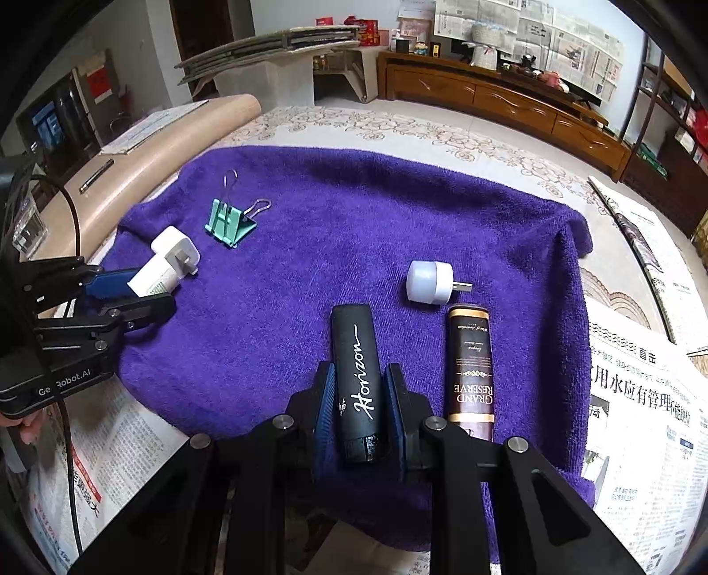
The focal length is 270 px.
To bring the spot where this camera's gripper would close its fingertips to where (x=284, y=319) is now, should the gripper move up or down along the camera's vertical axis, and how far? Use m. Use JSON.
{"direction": "up", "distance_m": 0.027}

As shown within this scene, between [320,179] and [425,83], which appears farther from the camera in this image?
[425,83]

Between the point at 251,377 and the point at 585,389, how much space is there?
0.168 metres

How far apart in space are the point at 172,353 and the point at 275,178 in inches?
6.58

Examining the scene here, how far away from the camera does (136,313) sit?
0.122 metres

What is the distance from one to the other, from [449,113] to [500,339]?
185.7 cm

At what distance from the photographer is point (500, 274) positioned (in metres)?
0.162

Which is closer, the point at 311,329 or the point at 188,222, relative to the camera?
the point at 311,329

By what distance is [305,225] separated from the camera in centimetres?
19.1

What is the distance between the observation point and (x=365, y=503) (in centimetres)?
9.7

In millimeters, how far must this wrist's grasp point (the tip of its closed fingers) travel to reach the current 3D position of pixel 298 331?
44

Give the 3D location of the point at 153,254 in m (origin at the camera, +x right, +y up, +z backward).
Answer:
(-0.181, 0.042, -0.188)

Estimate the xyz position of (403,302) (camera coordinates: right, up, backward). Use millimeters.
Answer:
(25, 0, -153)

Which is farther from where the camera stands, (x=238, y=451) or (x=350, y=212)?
(x=350, y=212)

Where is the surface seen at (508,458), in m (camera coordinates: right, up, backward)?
(0.040, -0.042, -0.057)

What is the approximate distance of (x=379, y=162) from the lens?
18.7 centimetres

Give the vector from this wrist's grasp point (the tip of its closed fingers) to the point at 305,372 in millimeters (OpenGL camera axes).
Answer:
(-28, 1, -5)

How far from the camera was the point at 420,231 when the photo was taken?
18.5 cm

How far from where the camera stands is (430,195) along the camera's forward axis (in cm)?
18.8

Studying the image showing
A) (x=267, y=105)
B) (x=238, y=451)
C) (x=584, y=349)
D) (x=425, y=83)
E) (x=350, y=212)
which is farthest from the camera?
(x=425, y=83)

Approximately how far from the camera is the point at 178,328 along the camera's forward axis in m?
0.149

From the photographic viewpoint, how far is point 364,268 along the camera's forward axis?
0.167 meters

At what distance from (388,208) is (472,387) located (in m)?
0.142

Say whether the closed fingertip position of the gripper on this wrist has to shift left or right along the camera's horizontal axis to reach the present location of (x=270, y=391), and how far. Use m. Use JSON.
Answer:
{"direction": "left", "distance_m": 0.046}

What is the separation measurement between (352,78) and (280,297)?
1.992m

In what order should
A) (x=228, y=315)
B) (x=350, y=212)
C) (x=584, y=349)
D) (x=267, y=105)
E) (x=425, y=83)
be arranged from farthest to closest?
(x=425, y=83) → (x=267, y=105) → (x=350, y=212) → (x=228, y=315) → (x=584, y=349)

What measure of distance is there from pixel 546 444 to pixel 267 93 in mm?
1564
